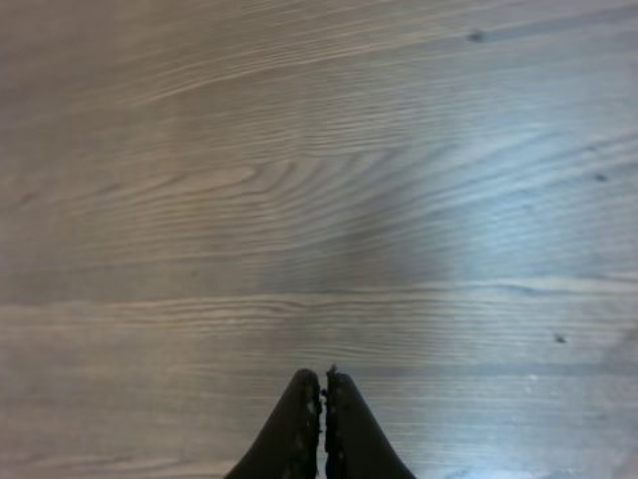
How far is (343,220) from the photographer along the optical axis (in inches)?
15.46

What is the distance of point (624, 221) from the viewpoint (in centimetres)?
33.9

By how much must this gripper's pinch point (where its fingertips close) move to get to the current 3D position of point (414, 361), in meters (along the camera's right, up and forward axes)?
(0.083, -0.073, 0.284)

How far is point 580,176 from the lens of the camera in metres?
0.35

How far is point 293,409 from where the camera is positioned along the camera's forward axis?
7.4 cm

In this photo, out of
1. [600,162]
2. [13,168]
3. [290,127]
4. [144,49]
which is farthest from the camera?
[13,168]

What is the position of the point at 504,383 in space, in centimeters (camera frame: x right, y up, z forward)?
(15.8, -12.2, 36.2)

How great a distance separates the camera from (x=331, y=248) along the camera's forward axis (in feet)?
1.30

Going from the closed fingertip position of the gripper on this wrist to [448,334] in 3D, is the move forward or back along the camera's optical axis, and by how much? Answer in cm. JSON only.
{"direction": "forward", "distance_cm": 27.7}

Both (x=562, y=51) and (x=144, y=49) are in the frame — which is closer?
(x=562, y=51)

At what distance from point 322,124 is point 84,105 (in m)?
0.26

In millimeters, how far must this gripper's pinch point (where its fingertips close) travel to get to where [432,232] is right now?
299

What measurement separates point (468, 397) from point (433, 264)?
0.12 metres

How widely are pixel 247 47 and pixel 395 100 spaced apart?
0.498 feet

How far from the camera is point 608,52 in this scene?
0.34 metres

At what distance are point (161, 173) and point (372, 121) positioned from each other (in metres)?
0.22

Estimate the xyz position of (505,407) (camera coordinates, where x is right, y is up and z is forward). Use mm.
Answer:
(159, -143, 362)

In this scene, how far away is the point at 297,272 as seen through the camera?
1.324 feet

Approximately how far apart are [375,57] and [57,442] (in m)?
0.51

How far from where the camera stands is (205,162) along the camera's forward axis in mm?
424

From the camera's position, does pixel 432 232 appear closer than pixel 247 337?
Yes

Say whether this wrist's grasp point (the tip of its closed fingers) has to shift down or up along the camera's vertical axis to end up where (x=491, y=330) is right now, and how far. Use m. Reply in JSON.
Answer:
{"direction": "down", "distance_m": 0.044}

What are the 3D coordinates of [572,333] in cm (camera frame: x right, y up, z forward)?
(20.9, -7.7, 34.9)

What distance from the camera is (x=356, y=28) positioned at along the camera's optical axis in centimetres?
38.8

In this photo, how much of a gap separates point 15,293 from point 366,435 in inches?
21.26

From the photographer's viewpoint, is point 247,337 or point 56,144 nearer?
point 247,337

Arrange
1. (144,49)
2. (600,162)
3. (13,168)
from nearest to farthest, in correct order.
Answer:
(600,162), (144,49), (13,168)
